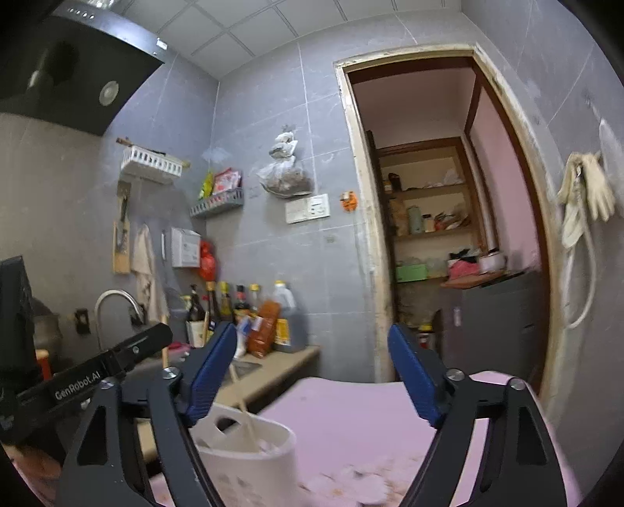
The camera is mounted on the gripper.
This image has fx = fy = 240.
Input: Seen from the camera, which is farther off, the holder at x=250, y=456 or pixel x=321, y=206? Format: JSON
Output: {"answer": "pixel x=321, y=206"}
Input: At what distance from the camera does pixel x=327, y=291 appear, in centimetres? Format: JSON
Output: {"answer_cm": 84.1}
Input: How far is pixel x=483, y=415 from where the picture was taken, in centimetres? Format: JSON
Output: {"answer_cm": 6.2}
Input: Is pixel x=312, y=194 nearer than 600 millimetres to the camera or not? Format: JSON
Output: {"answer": false}
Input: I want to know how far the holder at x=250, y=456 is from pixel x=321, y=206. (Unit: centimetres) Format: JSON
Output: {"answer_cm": 80.6}
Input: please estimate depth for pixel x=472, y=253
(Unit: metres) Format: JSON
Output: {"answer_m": 1.648}
